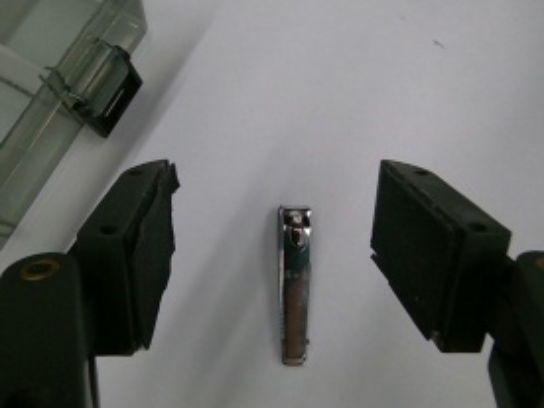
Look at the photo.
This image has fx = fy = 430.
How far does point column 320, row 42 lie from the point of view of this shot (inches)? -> 7.1
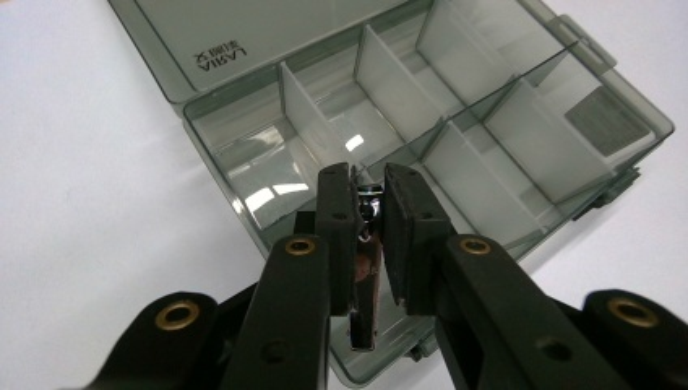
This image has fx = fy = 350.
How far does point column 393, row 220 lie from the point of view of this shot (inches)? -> 3.6
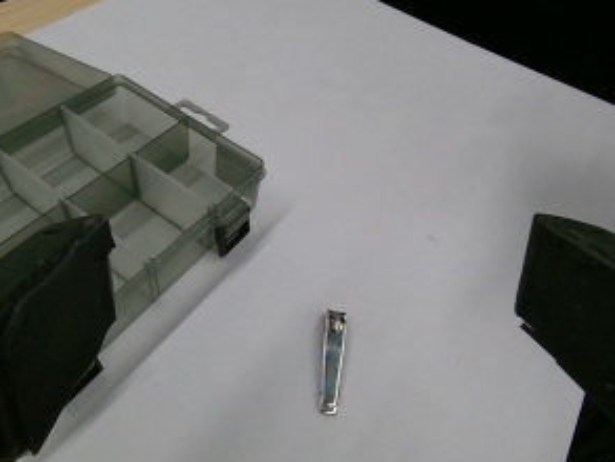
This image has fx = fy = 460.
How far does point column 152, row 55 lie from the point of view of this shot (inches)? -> 15.5
